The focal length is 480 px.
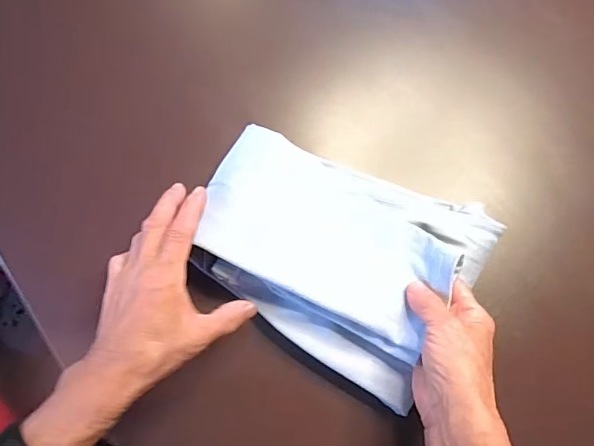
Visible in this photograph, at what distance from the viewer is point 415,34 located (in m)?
0.973

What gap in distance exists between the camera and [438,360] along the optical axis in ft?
1.054

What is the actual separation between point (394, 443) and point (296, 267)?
159 millimetres

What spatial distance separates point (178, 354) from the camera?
1.080 feet

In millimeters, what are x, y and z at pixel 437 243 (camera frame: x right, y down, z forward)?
(109, 16, 373)

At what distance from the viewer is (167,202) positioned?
0.375 meters

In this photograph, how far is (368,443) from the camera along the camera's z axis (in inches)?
15.09

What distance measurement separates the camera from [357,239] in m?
0.390

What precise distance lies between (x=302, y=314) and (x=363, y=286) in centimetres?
5.4

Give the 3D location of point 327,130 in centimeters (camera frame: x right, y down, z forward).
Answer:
(6.8, -20.2, 105.0)

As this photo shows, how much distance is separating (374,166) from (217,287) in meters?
0.724

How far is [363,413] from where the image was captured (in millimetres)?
390

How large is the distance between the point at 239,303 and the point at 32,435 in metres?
0.153

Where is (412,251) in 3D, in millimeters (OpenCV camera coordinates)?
(91, 23, 378)

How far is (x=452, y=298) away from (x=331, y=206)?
11.8 centimetres

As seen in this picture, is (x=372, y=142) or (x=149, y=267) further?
(x=372, y=142)

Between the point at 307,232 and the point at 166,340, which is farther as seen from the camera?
the point at 307,232

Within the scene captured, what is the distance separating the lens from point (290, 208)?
39.4 centimetres

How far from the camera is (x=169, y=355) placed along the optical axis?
326mm

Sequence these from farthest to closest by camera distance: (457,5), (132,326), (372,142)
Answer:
(372,142) > (457,5) > (132,326)

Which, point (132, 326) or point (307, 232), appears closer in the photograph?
point (132, 326)

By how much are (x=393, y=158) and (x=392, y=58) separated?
20.8cm

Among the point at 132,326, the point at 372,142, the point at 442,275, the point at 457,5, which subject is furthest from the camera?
the point at 372,142
